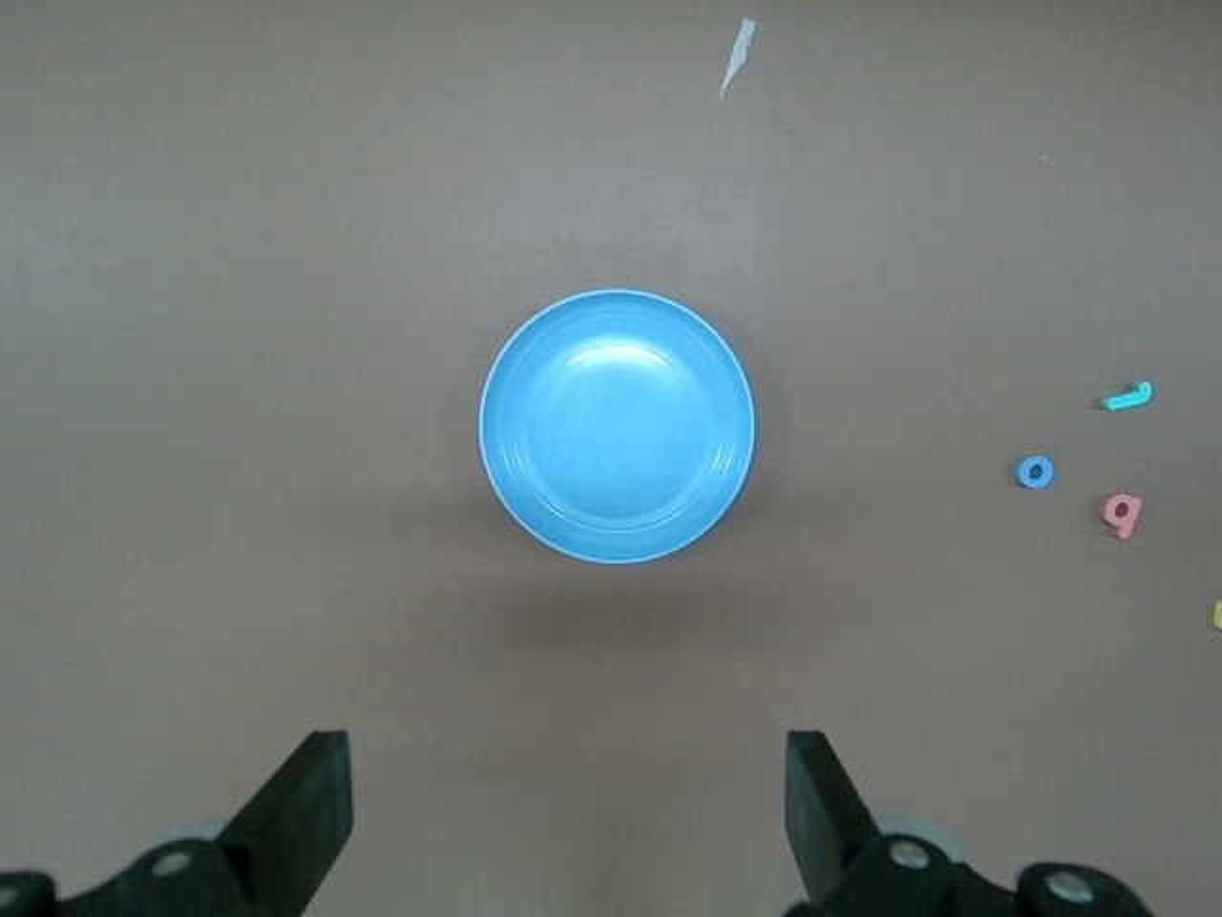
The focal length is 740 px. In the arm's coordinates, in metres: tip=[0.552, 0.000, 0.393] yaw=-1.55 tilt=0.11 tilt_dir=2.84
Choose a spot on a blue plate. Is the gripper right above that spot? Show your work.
Blue plate: pixel (615, 428)
Spot straight below the gripper: (621, 449)
Error right in the picture ≈ -0.004 m
Error up in the picture ≈ 0.016 m
Picture right, in the arm's axes = (cos(yaw), sin(yaw)) = (cos(-1.55), sin(-1.55)) = (0.021, -1.000)
Picture up, in the arm's axes = (-sin(yaw), cos(yaw)) = (1.000, 0.021)
Move = error right × picture right + error up × picture up = -0.004 × (0.021, -1.000) + 0.016 × (1.000, 0.021) = (0.016, 0.004) m
Goal = tip + move = (0.552, 0.000) + (0.016, 0.004) = (0.568, 0.004) m
Length of the move = √(0.016² + 0.004²) = 0.016 m
Lined up (within 0.02 m)? 0.016 < 0.02, so yes
